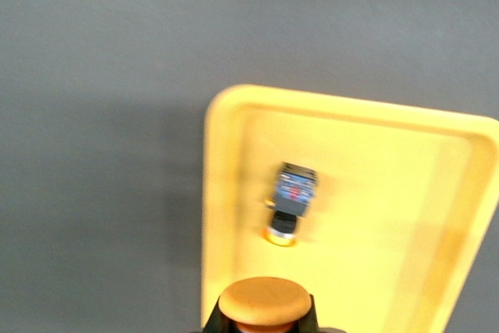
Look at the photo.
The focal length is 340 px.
**The yellow-capped button — depth (centimeters)?**
12.5 cm

**How long is the yellow-capped button at its longest point (centimeters)?**
3.8 cm

